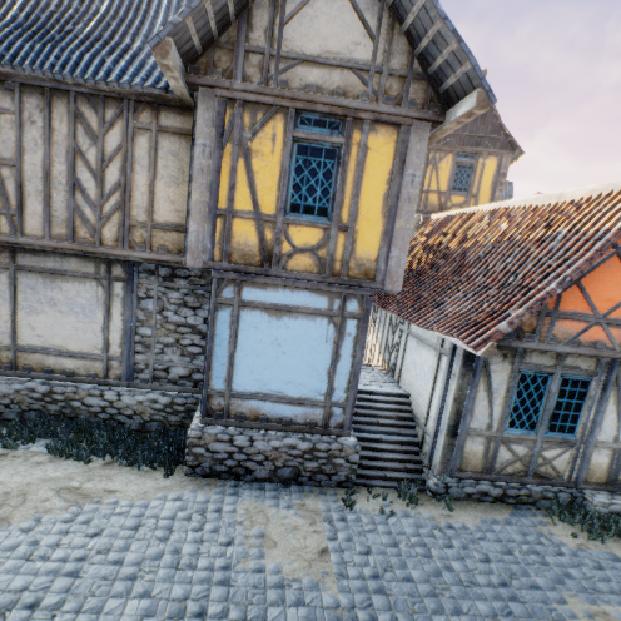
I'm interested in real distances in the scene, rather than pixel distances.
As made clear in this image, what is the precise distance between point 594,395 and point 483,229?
176 inches

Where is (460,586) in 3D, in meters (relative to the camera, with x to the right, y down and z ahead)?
(2.20, 4.09, 5.84)

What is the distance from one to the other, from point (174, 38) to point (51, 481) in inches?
294

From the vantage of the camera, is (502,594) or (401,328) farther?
(401,328)

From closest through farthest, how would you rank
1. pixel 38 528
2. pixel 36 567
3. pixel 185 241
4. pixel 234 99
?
pixel 36 567
pixel 38 528
pixel 234 99
pixel 185 241

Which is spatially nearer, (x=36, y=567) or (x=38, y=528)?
(x=36, y=567)

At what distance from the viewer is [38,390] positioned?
8472mm

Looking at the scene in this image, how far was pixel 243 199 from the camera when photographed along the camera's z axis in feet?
23.6

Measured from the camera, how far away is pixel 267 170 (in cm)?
717

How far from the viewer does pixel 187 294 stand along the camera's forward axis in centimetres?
876

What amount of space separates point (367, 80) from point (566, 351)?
5866 millimetres

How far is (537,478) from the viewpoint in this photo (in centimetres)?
843

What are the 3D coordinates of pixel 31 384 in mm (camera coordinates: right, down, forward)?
(-6208, 1667, 8462)

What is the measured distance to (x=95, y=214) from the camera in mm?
7716

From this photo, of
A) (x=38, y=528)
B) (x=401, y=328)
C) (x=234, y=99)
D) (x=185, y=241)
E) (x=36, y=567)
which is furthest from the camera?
(x=401, y=328)

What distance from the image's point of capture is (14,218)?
7.57m

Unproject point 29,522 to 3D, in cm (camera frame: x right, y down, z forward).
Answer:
(-429, 324, 568)

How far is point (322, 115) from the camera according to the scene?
7.14 m

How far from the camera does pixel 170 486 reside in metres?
7.10

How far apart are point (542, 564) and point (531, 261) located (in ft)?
17.1

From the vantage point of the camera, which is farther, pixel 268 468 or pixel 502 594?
pixel 268 468

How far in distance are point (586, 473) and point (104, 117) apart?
1196cm

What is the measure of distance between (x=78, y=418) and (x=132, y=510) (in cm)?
342
